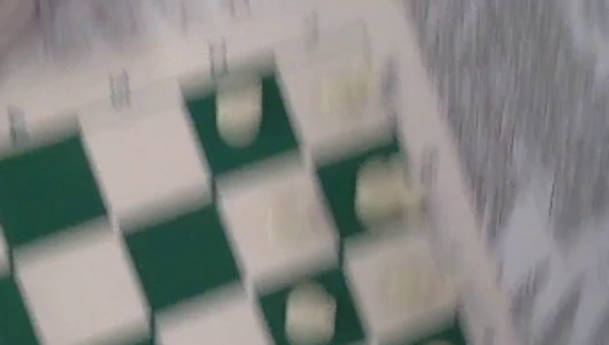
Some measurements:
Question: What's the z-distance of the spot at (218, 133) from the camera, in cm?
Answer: 27.3

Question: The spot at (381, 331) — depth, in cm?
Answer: 28.4

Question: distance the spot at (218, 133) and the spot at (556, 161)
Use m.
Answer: 0.139

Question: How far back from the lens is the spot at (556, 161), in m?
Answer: 0.319

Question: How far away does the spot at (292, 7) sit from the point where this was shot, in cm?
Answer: 28.9

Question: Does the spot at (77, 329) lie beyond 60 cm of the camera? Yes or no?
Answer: No

